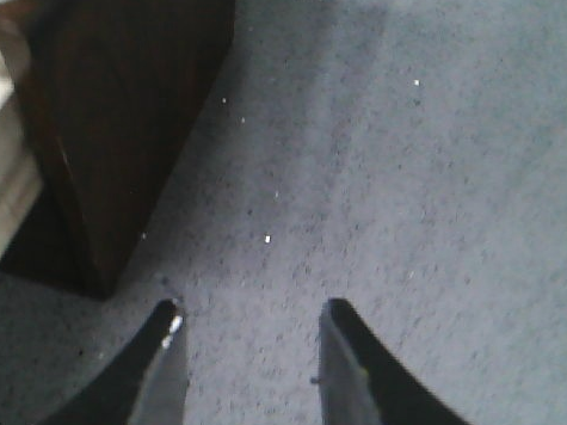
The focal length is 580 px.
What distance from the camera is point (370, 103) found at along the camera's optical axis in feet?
1.519

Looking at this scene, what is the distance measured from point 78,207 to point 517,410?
10.18 inches

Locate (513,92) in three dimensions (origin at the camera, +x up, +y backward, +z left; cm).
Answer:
(9.9, -48.7, -18.9)

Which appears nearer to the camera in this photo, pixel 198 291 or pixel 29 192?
pixel 29 192

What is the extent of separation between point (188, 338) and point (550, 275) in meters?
0.233

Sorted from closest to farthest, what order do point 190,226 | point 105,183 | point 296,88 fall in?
1. point 105,183
2. point 190,226
3. point 296,88

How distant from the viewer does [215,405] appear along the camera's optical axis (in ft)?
1.050

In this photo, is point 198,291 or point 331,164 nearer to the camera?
point 198,291

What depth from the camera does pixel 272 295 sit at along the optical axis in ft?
1.182

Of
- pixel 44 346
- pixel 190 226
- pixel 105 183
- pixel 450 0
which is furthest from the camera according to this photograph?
pixel 450 0

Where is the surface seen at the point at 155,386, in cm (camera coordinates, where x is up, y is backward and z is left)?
(-2.5, -8.5, 1.8)

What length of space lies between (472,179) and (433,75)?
10.9 cm

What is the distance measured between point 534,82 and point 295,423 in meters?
0.347

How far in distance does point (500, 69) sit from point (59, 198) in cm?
39.2

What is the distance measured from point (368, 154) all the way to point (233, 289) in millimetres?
149

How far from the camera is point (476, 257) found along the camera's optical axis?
1.282 feet

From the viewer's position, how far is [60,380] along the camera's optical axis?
318 millimetres

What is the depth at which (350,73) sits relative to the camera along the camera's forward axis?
481 millimetres

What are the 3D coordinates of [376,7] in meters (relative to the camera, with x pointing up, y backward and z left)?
(0.188, -0.534, -0.086)

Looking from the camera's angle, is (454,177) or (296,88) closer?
(454,177)

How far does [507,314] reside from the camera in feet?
1.212

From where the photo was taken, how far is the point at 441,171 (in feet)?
1.414

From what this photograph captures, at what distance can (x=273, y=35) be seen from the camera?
498 mm
